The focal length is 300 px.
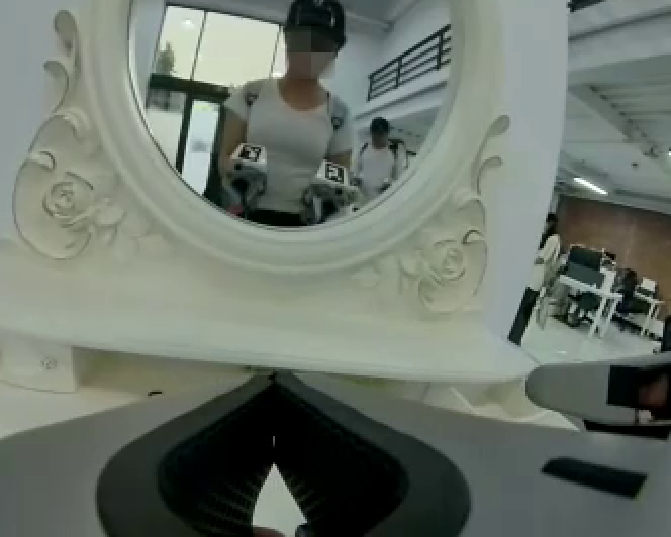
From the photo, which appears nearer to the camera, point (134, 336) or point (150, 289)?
point (134, 336)

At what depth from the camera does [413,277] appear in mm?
436

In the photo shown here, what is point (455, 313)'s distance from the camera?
0.479 meters

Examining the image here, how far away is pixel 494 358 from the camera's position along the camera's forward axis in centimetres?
40.0

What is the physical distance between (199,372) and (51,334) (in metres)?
0.185

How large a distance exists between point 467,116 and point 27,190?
0.571m

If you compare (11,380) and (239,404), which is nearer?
(239,404)

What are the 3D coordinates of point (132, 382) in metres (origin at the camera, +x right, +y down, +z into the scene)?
(-0.221, 0.138, 0.292)

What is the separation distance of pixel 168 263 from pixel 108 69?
0.240 metres

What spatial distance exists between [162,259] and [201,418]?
30.5cm

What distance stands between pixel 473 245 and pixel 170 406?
45.3 centimetres

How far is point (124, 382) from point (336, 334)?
0.822ft

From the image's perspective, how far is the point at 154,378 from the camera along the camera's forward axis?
31.2cm

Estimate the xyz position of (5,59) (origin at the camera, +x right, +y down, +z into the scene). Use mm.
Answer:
(-395, -248, 181)

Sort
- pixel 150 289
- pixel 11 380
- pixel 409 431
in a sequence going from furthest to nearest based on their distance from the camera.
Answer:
pixel 150 289
pixel 11 380
pixel 409 431

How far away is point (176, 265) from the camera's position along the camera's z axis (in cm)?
33.3

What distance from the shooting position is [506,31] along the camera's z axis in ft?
1.267

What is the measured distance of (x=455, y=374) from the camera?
34.3cm

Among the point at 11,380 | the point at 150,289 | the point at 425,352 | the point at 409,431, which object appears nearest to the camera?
the point at 409,431

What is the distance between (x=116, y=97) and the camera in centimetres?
24.2

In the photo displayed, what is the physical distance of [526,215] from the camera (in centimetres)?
52.1

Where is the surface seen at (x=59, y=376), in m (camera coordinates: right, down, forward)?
(-0.264, 0.120, 0.225)

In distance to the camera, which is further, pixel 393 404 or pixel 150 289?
pixel 150 289
